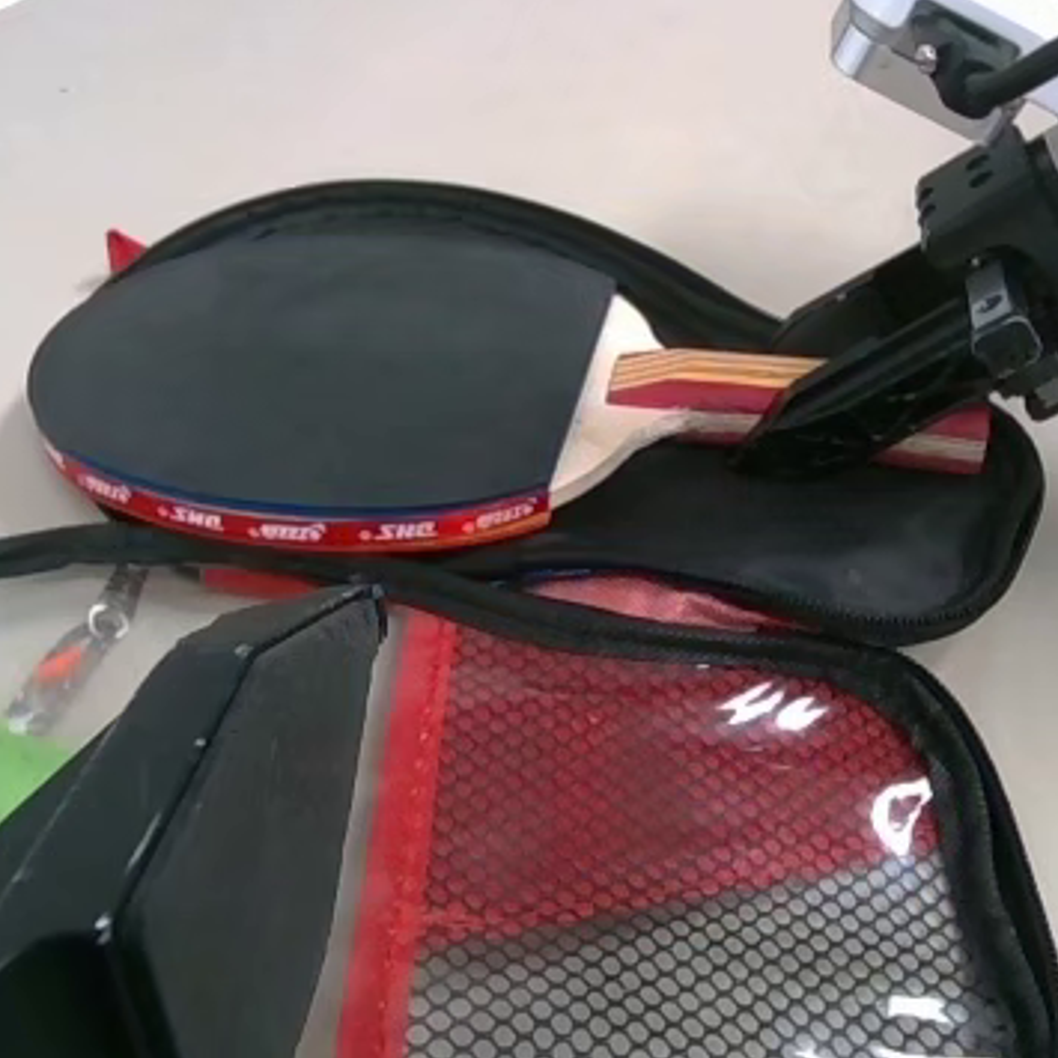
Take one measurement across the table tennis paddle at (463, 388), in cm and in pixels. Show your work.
True size ≈ 20.7 cm
Edge pixels: (28, 388), (782, 388)
Size in the image = 782 - 28 = 754 px
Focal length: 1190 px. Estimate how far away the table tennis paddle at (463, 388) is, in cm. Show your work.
Depth = focal length · true size / size in the image = 1190 · 20.7 / 754 = 32.7 cm
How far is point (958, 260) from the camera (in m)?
0.264
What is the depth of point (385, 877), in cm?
21.3
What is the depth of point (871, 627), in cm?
25.4
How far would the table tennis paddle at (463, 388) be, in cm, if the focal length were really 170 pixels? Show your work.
Depth = focal length · true size / size in the image = 170 · 20.7 / 754 = 4.7 cm
